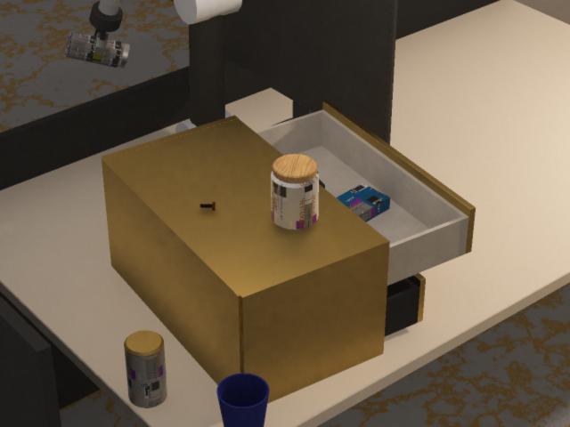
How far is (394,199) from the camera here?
2437 millimetres

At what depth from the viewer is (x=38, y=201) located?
2.683 meters

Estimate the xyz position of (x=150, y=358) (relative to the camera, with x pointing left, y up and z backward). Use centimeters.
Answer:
(22.0, -23.9, -209.4)

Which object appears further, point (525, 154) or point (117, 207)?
point (525, 154)

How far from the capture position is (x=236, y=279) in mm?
2048

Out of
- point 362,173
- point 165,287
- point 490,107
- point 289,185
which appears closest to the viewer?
point 289,185

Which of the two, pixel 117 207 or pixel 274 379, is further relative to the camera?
pixel 117 207

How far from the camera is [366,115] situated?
2612 millimetres

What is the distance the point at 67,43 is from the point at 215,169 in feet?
2.808

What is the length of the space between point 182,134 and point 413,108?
775mm

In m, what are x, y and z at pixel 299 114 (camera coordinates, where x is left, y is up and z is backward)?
(-0.032, 0.219, -2.815)

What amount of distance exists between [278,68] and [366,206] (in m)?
0.546

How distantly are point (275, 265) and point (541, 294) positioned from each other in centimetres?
63.1

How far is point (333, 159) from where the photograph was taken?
2569 mm

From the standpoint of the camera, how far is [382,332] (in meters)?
2.243

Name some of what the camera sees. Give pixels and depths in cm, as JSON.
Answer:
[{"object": "can", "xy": [145, 368], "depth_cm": 210.2}]

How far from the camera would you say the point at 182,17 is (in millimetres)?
2506

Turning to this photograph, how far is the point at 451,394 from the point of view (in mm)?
3173
